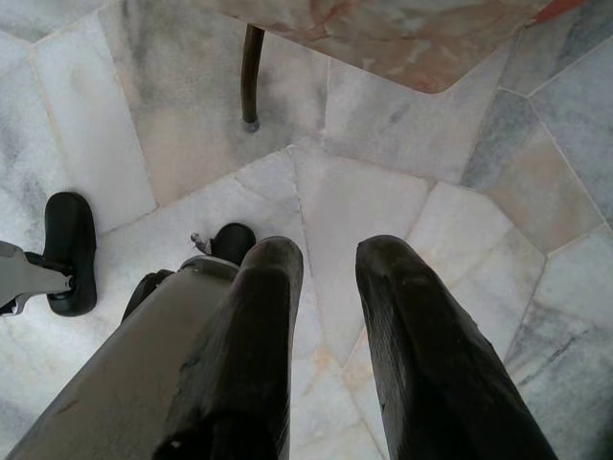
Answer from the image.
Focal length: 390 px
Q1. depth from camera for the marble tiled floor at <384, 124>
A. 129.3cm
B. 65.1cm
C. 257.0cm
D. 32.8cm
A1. B. 65.1cm

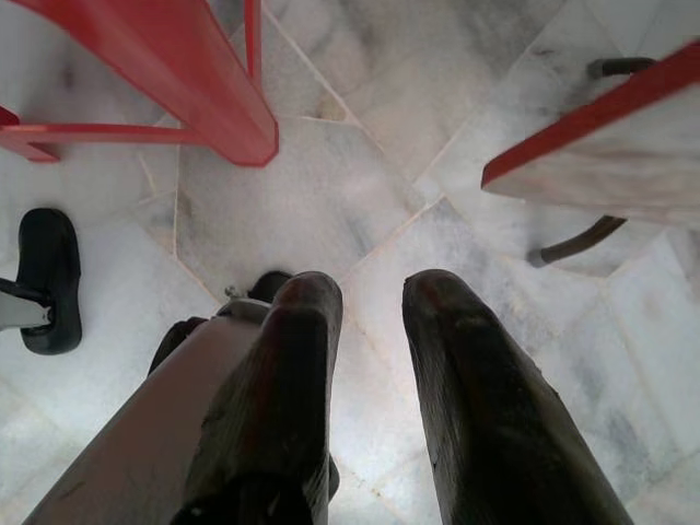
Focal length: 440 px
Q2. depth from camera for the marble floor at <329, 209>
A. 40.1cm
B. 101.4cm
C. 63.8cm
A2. C. 63.8cm

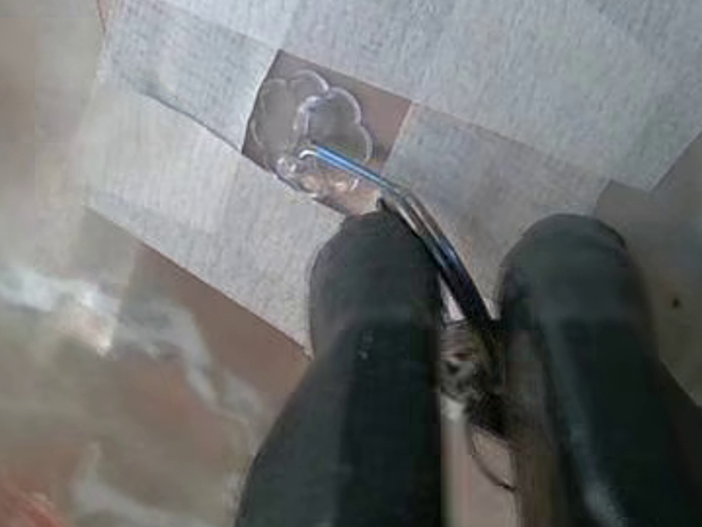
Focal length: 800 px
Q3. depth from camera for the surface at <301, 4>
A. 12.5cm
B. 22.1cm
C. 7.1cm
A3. A. 12.5cm

